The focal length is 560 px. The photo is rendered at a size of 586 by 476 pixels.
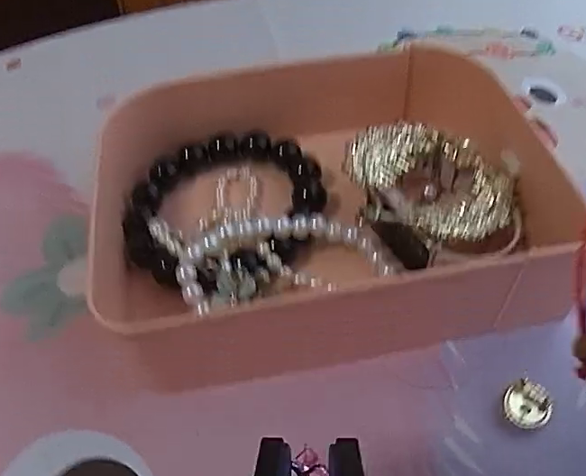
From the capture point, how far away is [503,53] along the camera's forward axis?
341 mm

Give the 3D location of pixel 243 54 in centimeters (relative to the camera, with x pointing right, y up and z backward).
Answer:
(-3.2, 11.8, -34.1)

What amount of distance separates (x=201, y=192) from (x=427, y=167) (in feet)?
0.340

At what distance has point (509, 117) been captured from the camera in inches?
8.90

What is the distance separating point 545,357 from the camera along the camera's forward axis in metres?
0.197

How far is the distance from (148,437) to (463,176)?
6.50 inches

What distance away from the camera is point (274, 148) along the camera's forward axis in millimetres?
259

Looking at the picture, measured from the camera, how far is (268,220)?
21.3 cm

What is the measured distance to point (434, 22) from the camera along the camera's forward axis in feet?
1.203

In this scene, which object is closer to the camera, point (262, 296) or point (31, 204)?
point (262, 296)

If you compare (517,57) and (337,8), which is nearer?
(517,57)

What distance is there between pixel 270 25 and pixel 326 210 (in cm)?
18.3

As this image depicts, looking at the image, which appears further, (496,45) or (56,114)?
(496,45)

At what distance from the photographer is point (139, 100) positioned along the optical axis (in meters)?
0.238

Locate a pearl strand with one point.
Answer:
(271, 242)

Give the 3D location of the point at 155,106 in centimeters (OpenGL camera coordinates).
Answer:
(-6.3, 6.1, -24.4)

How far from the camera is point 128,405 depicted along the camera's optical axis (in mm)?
192

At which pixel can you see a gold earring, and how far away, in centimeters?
[526, 406], 18.1 centimeters

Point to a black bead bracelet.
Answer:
(224, 153)

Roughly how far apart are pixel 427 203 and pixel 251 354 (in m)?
0.097

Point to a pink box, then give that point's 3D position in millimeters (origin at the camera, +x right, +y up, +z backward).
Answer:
(325, 321), at (10, -27, -176)
